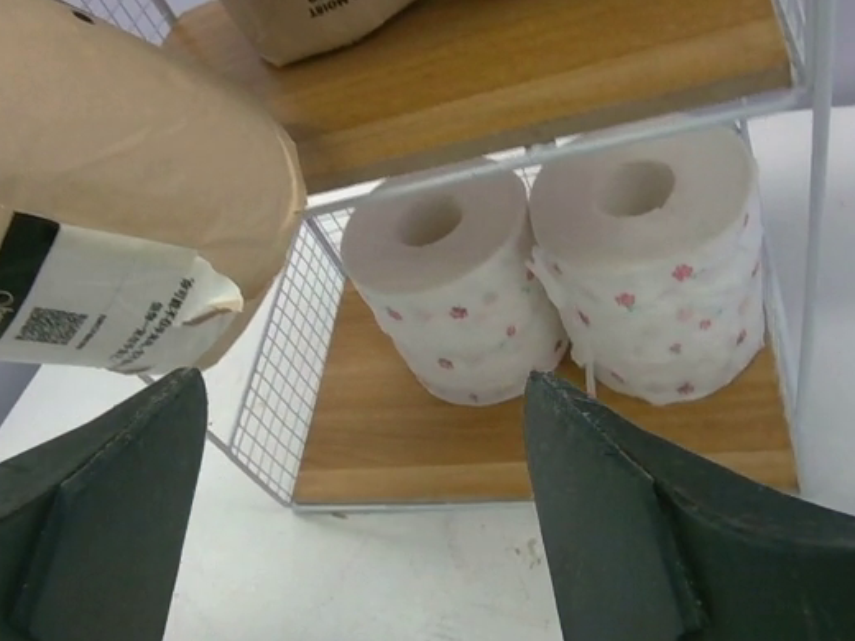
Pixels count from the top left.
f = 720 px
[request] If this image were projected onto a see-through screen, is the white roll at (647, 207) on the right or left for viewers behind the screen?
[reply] Left.
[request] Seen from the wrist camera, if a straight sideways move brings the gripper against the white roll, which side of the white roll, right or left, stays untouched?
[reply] Right.
